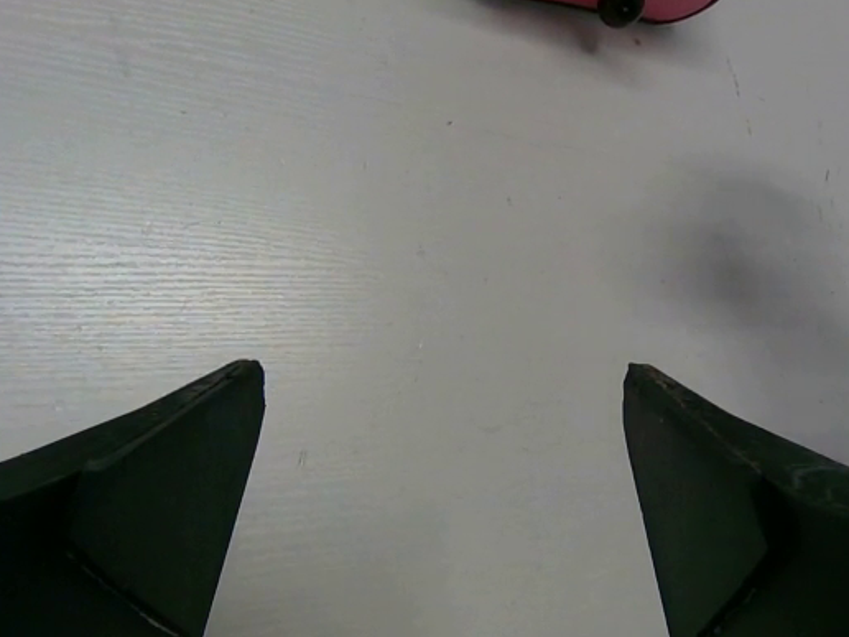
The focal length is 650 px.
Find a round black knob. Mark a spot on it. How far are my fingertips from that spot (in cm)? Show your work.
Where the fingertips would meet: pixel (439, 377), depth ≈ 14.9 cm
Round black knob: pixel (619, 5), depth ≈ 40.7 cm
Forward = object depth − fingertip depth = 40.7 − 14.9 = 25.8 cm
Right of the fingertips ≈ 10.4 cm
Down from the fingertips ≈ -20.6 cm
Straight-line distance = √(forward² + right² + down²) = √(25.8² + 10.4² + (-20.6)²) = 34.6 cm
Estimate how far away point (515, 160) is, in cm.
39.3
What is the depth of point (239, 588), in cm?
27.2
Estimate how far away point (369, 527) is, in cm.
30.5
